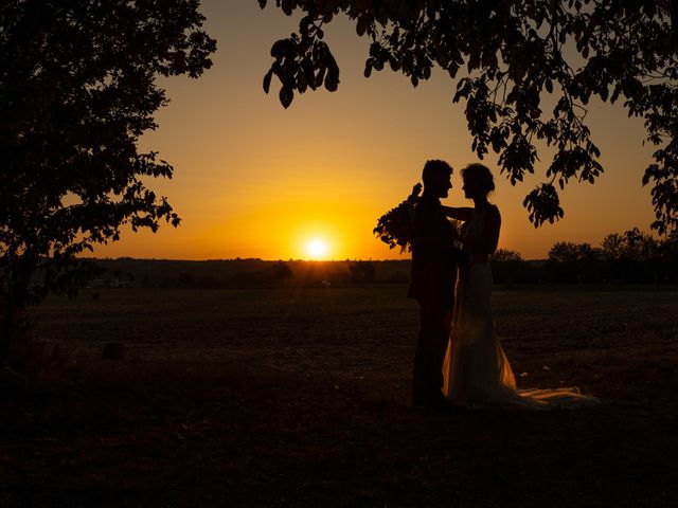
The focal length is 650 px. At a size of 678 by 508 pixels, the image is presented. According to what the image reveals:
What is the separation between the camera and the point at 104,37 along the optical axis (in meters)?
7.88

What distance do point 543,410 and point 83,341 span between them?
57.9ft

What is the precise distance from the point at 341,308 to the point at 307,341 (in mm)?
16743

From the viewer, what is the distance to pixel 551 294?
52.4m

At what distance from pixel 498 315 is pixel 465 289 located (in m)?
24.5

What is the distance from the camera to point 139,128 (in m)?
8.31

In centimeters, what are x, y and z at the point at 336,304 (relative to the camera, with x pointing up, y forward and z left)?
(-312, 4031, 16)

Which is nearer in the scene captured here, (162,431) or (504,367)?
(162,431)

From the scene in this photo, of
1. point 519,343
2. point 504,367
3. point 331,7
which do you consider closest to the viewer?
point 331,7

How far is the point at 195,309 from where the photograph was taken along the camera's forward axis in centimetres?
3638

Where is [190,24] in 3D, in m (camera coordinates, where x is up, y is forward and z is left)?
(2.99, 8.48, 1.94)

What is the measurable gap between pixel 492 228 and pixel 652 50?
3841mm

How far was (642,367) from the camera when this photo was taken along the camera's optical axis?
9805mm

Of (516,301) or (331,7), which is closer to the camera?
(331,7)

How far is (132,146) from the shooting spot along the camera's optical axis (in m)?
8.08

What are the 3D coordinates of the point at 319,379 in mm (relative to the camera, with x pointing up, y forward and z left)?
(-1769, 9172, 276)

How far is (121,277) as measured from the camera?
8.07 meters

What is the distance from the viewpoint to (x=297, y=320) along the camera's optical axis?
2778cm

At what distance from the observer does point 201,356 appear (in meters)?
16.1

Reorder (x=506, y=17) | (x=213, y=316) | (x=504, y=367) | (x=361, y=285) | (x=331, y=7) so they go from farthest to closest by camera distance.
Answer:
(x=361, y=285) > (x=213, y=316) > (x=504, y=367) > (x=506, y=17) > (x=331, y=7)

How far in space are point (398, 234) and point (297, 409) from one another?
219 cm

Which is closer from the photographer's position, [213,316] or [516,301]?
[213,316]

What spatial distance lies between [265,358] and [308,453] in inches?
404
